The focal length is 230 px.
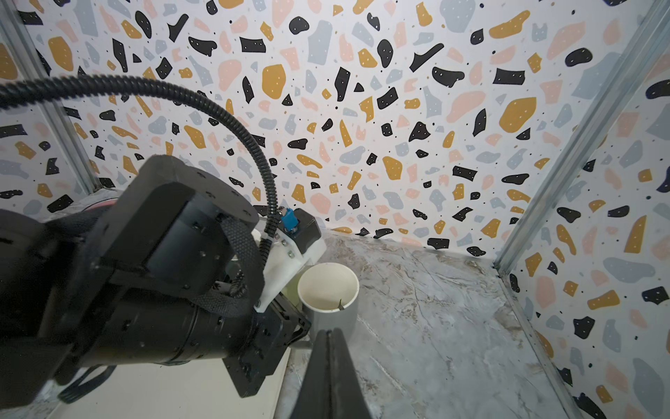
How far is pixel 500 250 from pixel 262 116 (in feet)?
2.25

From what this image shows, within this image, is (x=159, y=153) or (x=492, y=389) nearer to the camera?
(x=492, y=389)

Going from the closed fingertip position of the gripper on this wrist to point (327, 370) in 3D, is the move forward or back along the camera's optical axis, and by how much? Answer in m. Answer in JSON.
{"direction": "back", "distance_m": 0.023}

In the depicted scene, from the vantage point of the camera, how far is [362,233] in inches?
26.33

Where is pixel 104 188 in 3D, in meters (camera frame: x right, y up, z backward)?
(-0.698, 0.056, -0.731)

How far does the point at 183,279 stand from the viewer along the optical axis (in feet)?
0.46

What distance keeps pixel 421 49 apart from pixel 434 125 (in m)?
0.14

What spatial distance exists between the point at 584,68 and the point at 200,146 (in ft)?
2.68

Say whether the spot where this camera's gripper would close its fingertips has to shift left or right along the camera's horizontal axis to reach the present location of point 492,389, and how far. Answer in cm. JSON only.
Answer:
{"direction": "right", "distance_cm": 25.9}

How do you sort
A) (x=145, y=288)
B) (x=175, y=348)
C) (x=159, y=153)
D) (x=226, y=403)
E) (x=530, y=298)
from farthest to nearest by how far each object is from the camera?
(x=159, y=153)
(x=530, y=298)
(x=226, y=403)
(x=175, y=348)
(x=145, y=288)

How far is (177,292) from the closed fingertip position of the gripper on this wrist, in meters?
0.10

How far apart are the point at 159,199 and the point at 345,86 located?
1.493 feet

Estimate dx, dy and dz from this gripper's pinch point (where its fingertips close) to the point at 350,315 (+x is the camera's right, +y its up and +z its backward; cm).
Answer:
(2.7, -7.6, -19.9)

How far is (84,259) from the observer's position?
0.416 ft

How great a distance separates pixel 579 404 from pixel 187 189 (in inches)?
26.12

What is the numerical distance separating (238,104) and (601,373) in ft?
2.70

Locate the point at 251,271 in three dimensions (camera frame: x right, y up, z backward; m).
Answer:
(-0.052, -0.040, -0.157)

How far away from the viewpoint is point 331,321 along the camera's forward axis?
284 mm

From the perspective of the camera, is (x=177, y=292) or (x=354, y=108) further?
(x=354, y=108)

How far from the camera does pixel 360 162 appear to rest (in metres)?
0.57

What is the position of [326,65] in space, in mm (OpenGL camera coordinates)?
(-6, 271, -480)

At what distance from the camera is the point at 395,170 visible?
56.4 cm

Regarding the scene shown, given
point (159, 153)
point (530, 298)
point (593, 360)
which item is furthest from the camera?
point (159, 153)

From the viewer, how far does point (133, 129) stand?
617 millimetres

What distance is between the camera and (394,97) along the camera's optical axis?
489 millimetres

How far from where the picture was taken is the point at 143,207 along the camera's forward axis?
120mm
